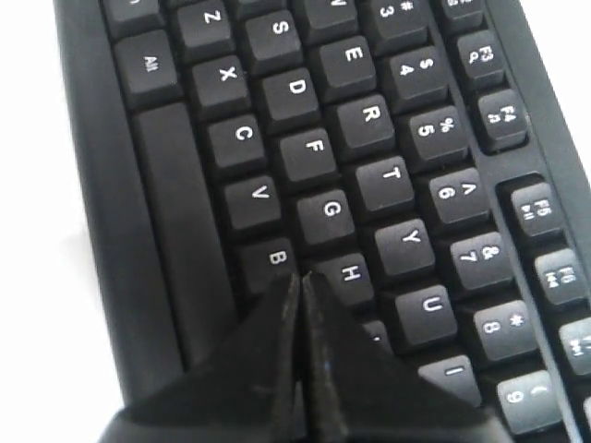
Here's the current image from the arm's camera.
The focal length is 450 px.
<question>what depth is the spot at pixel column 359, row 48 at
Options: 22.8 centimeters | 8.1 centimeters | 13.6 centimeters</question>
<answer>13.6 centimeters</answer>
<question>So which is further, the spot at pixel column 249, row 207 or the spot at pixel column 590, row 156?
Options: the spot at pixel column 590, row 156 | the spot at pixel column 249, row 207</question>
<answer>the spot at pixel column 590, row 156</answer>
<question>From where this photo was taken, how far away is the spot at pixel column 78, row 89?
Options: 9.5 centimeters | 14.2 centimeters</question>
<answer>14.2 centimeters</answer>
<question>Looking at this photo, what's the depth of the spot at pixel column 384, row 102?
Options: 13.4 centimeters | 26.1 centimeters</question>
<answer>13.4 centimeters</answer>
<question>please estimate depth for the spot at pixel column 115, row 31
Options: 14.1 centimeters | 135.5 centimeters | 63.8 centimeters | 30.0 centimeters</question>
<answer>14.1 centimeters</answer>
